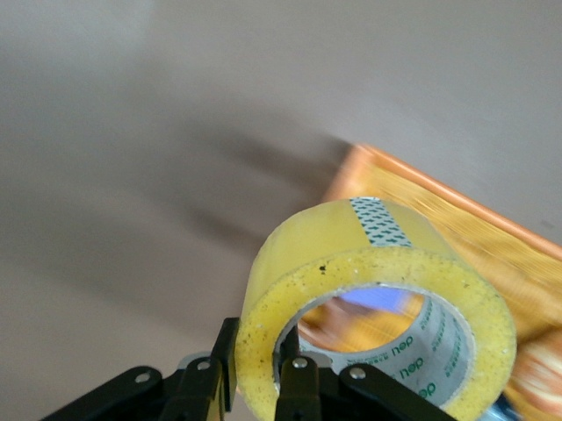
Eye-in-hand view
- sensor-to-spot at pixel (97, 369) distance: 428 millimetres
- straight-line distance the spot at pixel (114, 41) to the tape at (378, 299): 358 millimetres
